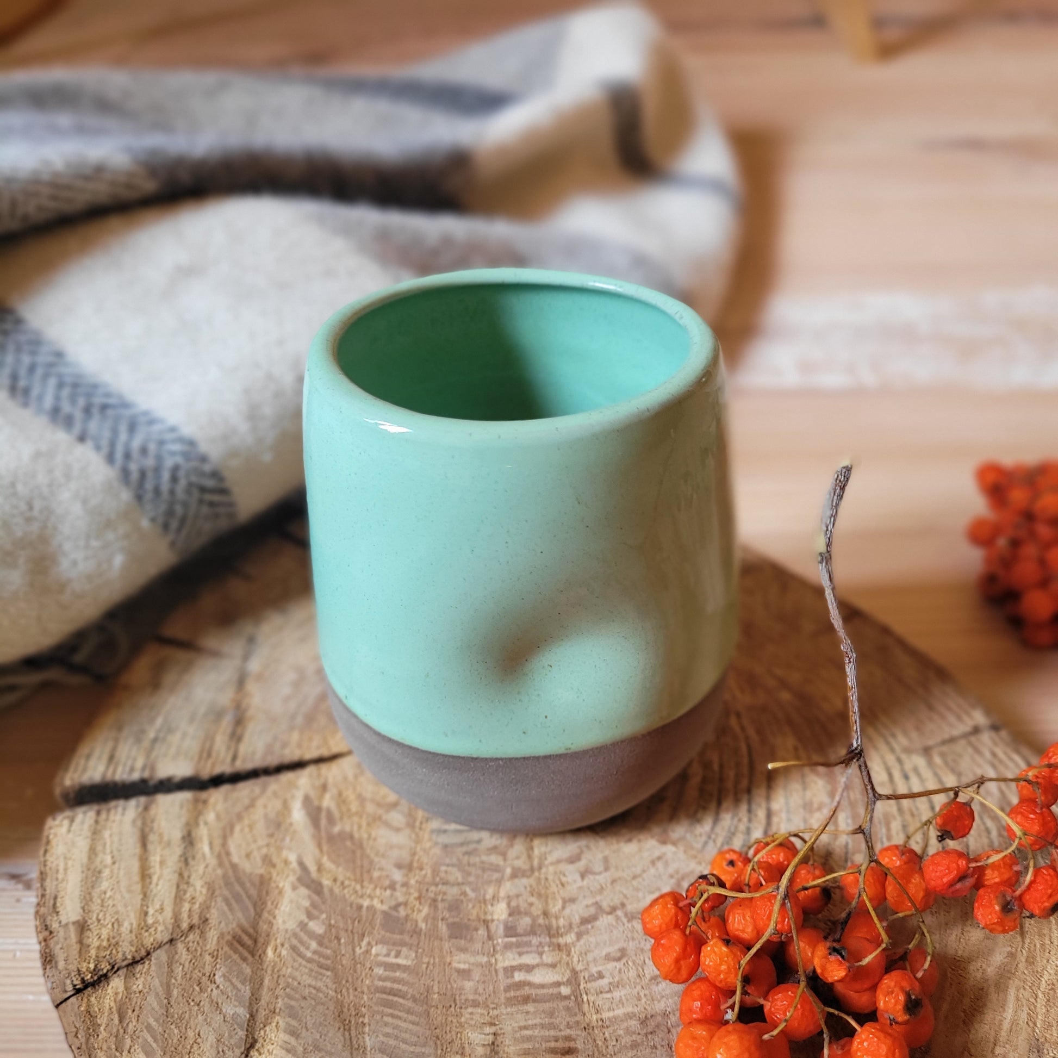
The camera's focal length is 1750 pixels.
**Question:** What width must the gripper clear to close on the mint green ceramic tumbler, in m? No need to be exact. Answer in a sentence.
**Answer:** The true width of the mint green ceramic tumbler is 0.08 meters.

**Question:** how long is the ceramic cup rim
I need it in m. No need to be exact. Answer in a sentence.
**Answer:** In the real world, the longest dimension of the ceramic cup rim is about 0.08 meters.

